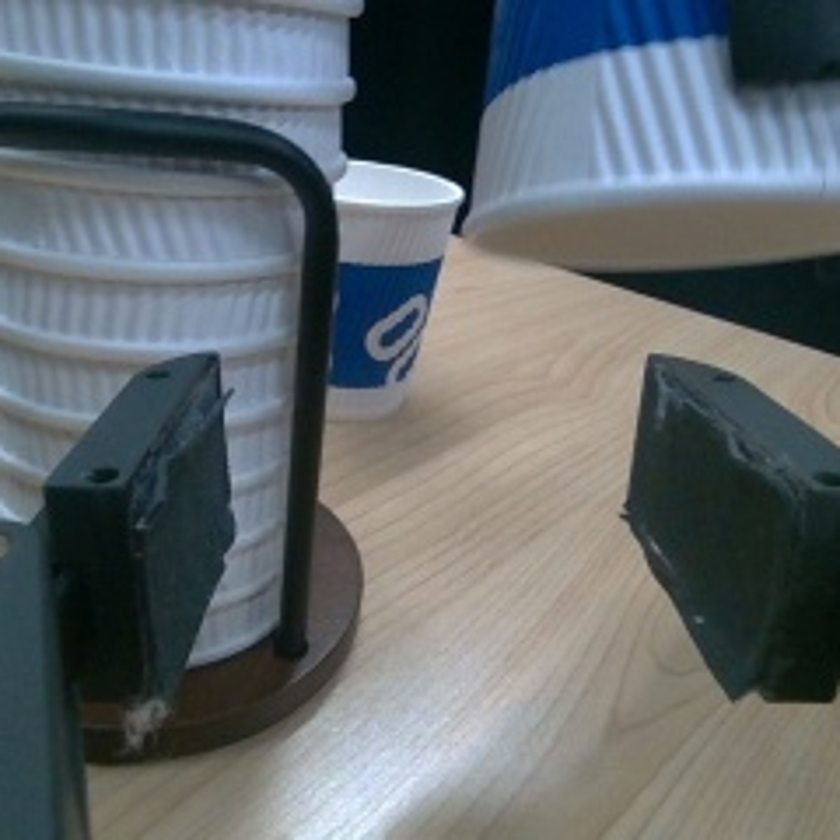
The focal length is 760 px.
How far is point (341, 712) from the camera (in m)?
0.180
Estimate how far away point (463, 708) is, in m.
0.185
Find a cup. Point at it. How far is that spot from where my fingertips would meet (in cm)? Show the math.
Where the fingertips would meet: pixel (452, 434), depth ≈ 11.2 cm
Cup: pixel (383, 236), depth ≈ 26.7 cm
Forward = object depth − fingertip depth = 26.7 − 11.2 = 15.5 cm
Right of the fingertips ≈ -1.1 cm
Down from the fingertips ≈ -6.7 cm
Total distance = √(forward² + right² + down²) = √(15.5² + (-1.1)² + (-6.7)²) = 16.9 cm
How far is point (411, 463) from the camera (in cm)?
28.4
